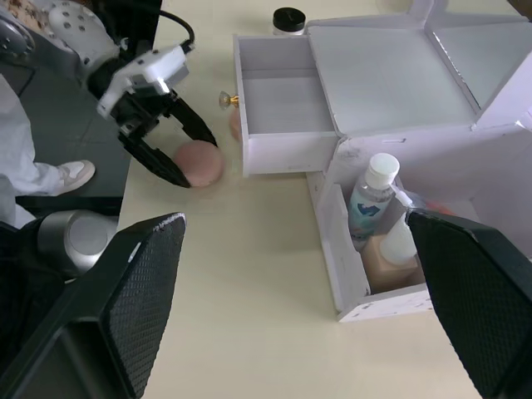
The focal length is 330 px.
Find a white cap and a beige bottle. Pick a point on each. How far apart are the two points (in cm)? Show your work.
White cap: pixel (383, 169), depth ≈ 24.6 cm
Beige bottle: pixel (388, 255), depth ≈ 24.7 cm
Gap across the image ≈ 6.5 cm
Depth gap = 24.7 - 24.6 = 0.1 cm
Distance = √(gap across the image² + depth gap²) = √(6.5² + 0.1²) = 6.5 cm
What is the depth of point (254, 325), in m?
0.29
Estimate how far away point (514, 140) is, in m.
0.28
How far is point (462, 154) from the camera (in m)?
0.29
